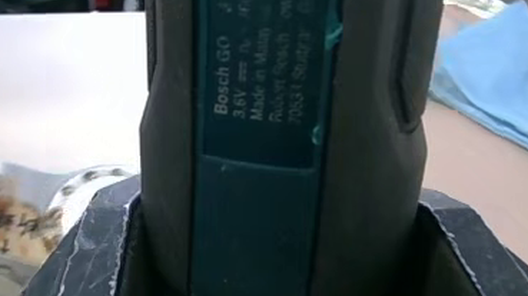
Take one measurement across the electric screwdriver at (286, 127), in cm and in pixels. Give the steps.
Physical span: about 3.3 cm
Edge pixels: (142, 126), (421, 129)
Span in the image = sqrt((421 - 142)^2 + (129 - 126)^2) = 279 px
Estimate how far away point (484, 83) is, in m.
0.565
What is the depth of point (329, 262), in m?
0.066
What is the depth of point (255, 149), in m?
0.062
